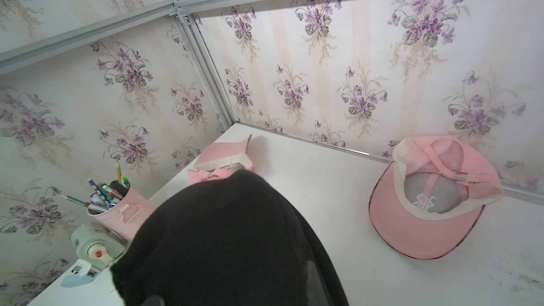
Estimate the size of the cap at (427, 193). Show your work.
True size ≈ 26.4 cm
Edges: (385, 240), (471, 147)
Apparent size = √((471 − 385)² + (240 − 147)²) = 127 px
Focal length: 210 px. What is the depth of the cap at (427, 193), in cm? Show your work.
Distance = focal length × true size / apparent size = 210 × 26.4 / 127 = 43.7 cm
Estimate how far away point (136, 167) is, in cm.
65.8
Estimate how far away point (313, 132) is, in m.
0.685
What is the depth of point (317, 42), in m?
0.513
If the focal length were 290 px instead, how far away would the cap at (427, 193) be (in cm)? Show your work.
Distance = focal length × true size / apparent size = 290 × 26.4 / 127 = 60.3 cm
